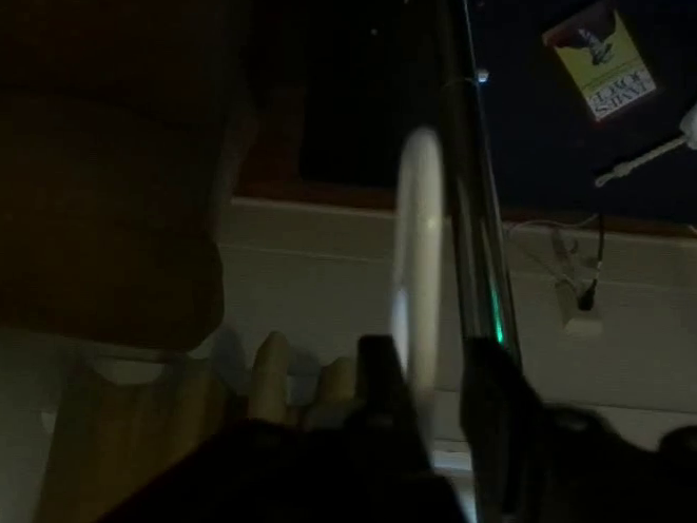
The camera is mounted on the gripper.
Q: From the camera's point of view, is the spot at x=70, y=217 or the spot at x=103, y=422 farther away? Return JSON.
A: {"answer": "spot at x=103, y=422"}
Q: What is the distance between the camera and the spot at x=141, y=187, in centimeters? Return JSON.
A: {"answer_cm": 115}
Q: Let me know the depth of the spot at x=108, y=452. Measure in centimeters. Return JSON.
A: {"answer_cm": 126}
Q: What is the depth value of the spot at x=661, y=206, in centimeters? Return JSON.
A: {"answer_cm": 137}
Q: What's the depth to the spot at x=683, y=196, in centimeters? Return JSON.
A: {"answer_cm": 136}
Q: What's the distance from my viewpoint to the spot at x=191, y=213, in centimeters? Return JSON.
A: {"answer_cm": 116}
